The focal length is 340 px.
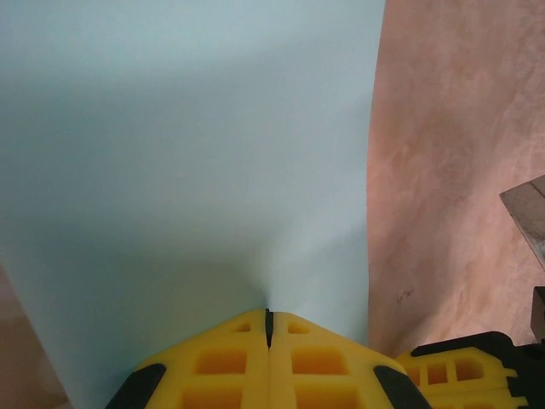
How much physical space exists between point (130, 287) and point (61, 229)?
18 millimetres

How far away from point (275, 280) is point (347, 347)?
0.03 meters

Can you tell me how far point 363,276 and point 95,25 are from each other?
4.49 inches

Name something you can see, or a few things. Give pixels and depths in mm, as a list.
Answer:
- turquoise paper (188,153): 74 mm

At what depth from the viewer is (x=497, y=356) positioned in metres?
0.13

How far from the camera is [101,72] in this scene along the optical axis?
6.2 cm

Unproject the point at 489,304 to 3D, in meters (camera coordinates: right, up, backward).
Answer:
(0.167, -0.073, -0.249)

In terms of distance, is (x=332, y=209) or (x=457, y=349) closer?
(x=332, y=209)

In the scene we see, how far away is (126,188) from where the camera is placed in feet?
0.22

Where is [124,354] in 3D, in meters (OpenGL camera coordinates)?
(-0.031, -0.032, -0.073)

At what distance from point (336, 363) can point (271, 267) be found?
3.2cm

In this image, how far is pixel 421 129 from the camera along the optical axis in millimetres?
154

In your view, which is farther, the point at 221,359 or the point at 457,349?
the point at 457,349

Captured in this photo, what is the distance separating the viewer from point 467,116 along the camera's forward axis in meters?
0.18

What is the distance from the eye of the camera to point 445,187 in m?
0.18

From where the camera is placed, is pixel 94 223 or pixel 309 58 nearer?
pixel 94 223

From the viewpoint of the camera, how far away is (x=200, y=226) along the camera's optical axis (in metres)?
0.08

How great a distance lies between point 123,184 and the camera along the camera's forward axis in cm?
6.7
